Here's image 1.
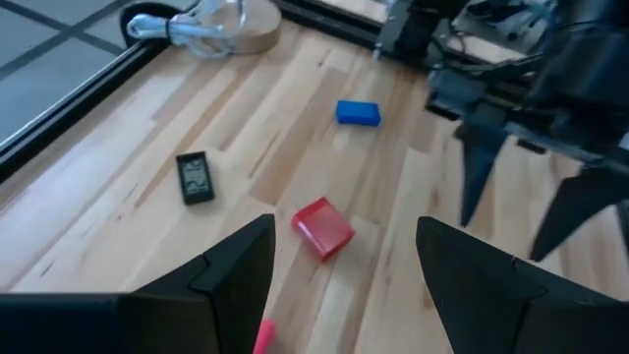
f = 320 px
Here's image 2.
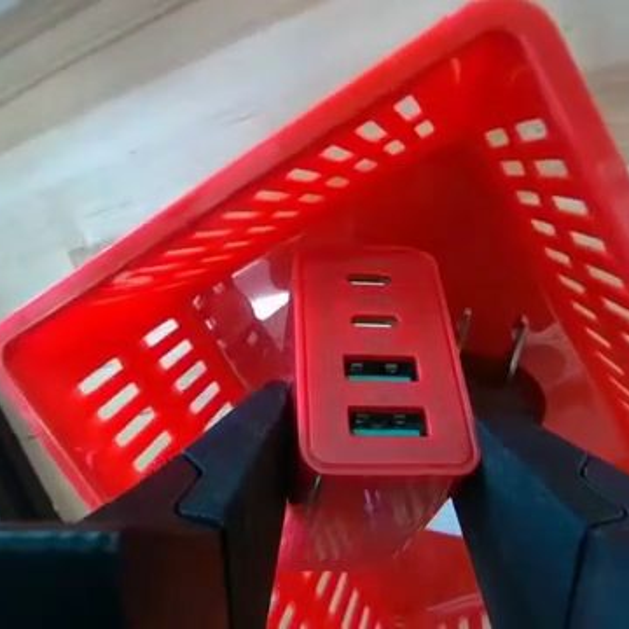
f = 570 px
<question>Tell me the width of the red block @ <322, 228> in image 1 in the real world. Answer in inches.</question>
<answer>2.3</answer>
